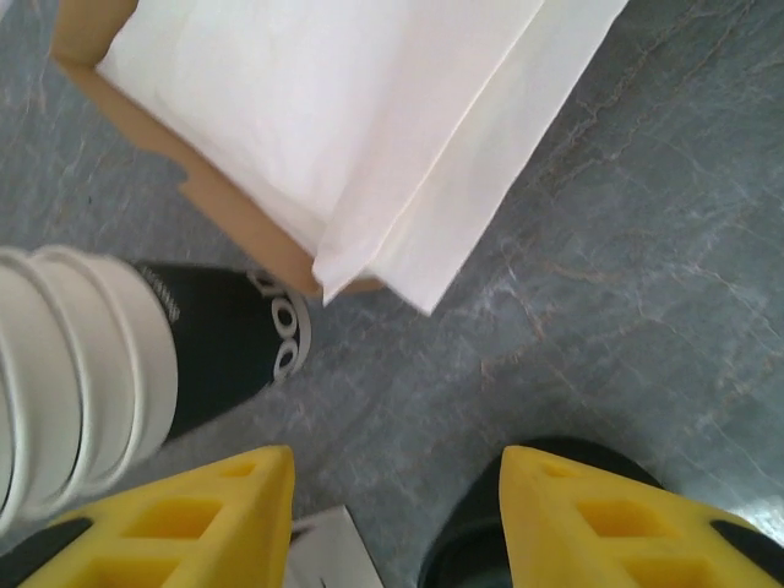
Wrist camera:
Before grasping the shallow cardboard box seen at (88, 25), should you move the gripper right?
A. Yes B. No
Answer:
B. No
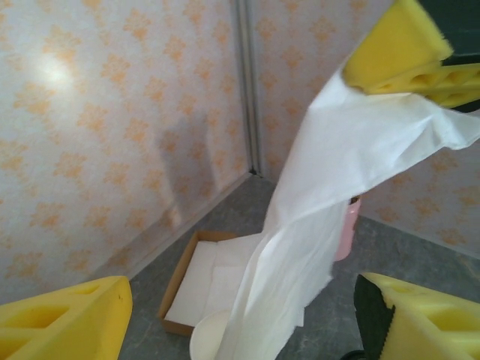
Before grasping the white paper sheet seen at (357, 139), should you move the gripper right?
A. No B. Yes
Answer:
B. Yes
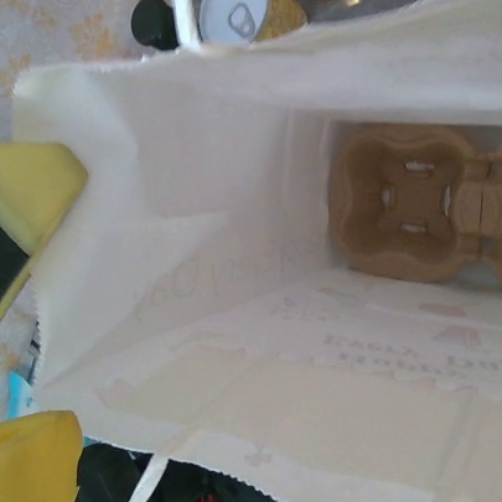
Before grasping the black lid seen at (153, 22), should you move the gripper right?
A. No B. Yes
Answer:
A. No
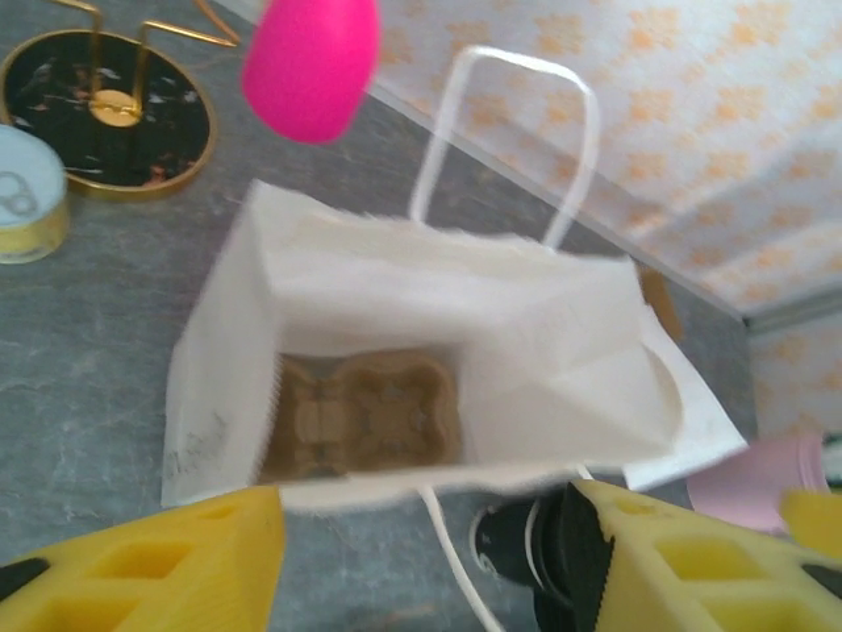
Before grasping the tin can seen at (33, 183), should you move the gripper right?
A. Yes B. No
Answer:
B. No
